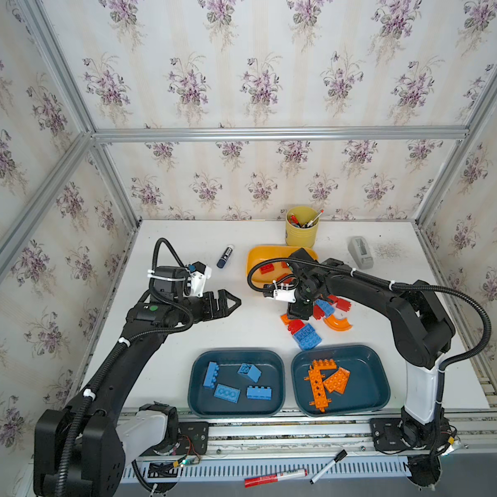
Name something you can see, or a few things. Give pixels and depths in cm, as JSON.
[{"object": "blue lego brick", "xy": [221, 391], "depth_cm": 80.6}, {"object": "blue sloped lego brick", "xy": [252, 372], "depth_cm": 82.3}, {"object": "blue lego brick flat", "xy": [209, 379], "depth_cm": 80.2}, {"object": "yellow pen cup", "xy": [302, 222], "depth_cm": 110.1}, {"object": "blue glue stick", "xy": [225, 255], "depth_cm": 109.9}, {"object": "grey stapler", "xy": [358, 245], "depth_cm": 111.7}]
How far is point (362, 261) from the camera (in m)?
1.075
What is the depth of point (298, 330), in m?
0.906
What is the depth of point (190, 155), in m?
1.057
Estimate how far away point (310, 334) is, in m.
0.909
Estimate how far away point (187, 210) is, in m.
1.232
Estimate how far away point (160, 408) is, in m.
0.661
